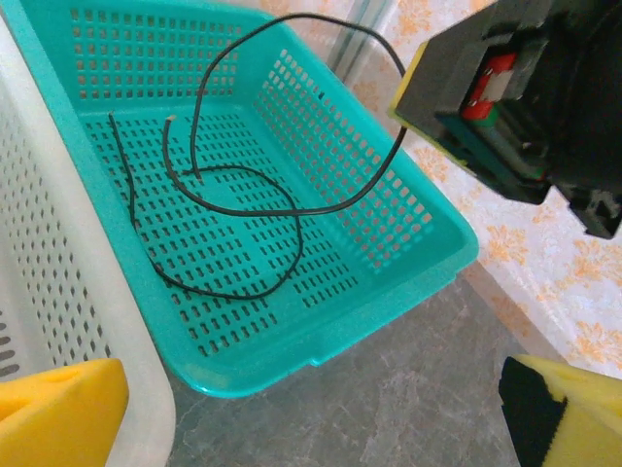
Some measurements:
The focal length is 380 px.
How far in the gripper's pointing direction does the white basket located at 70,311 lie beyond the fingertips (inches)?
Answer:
3.4 inches.
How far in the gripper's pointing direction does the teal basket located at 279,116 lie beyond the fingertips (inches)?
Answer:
15.0 inches.
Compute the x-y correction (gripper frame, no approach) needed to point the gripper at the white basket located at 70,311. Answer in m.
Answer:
0.124 meters left, 0.049 meters down.
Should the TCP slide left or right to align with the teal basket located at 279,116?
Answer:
Left.
